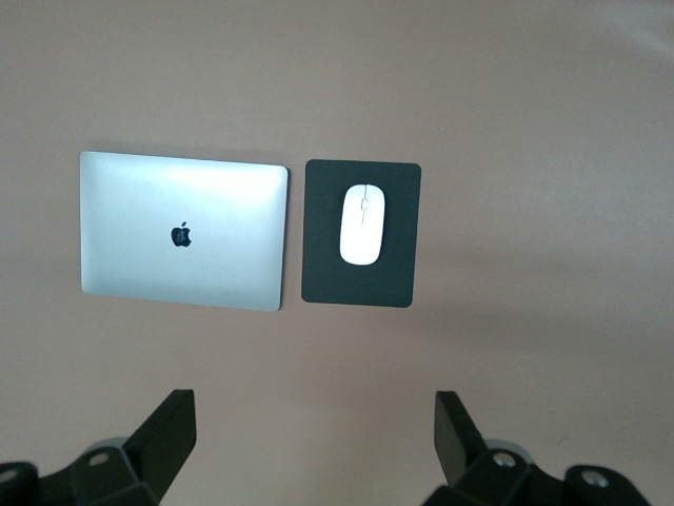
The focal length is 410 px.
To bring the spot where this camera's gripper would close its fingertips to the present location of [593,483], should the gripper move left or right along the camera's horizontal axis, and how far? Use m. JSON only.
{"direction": "right", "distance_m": 0.069}

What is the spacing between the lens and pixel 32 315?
2.064 ft

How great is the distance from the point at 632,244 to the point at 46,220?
2.826 feet

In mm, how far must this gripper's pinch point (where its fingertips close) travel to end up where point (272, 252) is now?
444

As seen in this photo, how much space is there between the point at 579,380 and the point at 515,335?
0.399 ft

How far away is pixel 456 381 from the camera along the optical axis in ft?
2.030

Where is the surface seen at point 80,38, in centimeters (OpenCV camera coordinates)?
(-36.6, -30.9, 57.1)

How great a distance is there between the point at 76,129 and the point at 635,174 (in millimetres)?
801

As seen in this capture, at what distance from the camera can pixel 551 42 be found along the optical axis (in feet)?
1.800

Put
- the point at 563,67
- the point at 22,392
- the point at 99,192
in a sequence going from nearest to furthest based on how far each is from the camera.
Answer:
the point at 563,67 < the point at 99,192 < the point at 22,392

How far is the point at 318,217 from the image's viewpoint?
59.2cm

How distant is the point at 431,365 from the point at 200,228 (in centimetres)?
39.8

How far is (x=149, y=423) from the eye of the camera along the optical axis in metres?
0.123

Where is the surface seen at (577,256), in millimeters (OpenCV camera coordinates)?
(343, -1, 586)

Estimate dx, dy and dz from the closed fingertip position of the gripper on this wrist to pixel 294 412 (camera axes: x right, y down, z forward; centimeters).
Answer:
(-6.1, 18.0, 47.1)

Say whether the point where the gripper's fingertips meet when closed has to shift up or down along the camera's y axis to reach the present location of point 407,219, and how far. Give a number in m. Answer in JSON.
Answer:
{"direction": "up", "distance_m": 0.116}

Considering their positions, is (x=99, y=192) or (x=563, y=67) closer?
(x=563, y=67)

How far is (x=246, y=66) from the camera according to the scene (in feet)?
1.861

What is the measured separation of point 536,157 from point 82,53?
0.658 m

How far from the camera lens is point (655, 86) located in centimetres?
55.1

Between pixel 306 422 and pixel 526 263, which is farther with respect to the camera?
pixel 306 422

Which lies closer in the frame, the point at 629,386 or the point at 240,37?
the point at 240,37

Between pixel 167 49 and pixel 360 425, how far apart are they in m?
0.621

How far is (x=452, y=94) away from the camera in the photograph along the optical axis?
1.845ft

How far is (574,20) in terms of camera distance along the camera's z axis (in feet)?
1.785

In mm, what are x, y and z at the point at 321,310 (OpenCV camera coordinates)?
(-28, 79, 611)

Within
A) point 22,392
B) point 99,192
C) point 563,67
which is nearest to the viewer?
point 563,67
